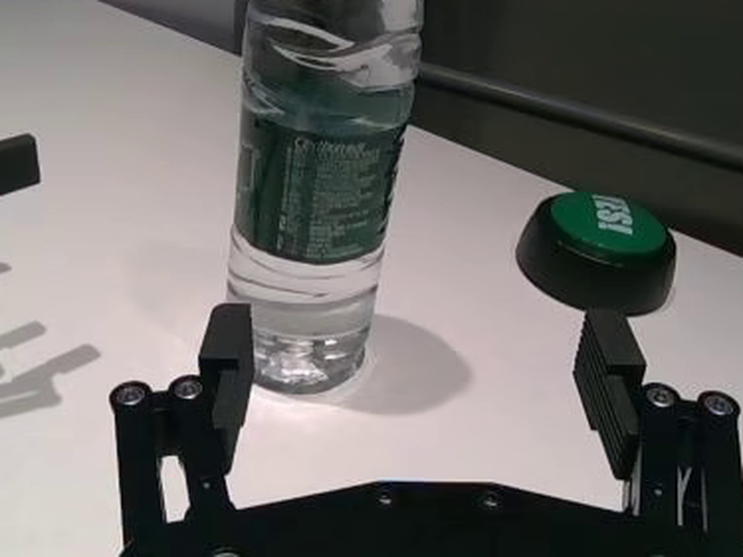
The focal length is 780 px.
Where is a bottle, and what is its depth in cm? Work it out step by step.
Position in the image: (331, 46)
Endpoints: (245, 78), (413, 90)
Size in the image = sqrt((413 - 245)**2 + (90 - 78)**2) = 168 px
Actual size ~ 5.7 cm
Distance = focal length * actual size / size in the image = 780 * 5.7 / 168 = 26.5 cm
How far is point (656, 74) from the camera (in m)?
0.842
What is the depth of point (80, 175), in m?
0.447
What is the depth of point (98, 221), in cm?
40.9
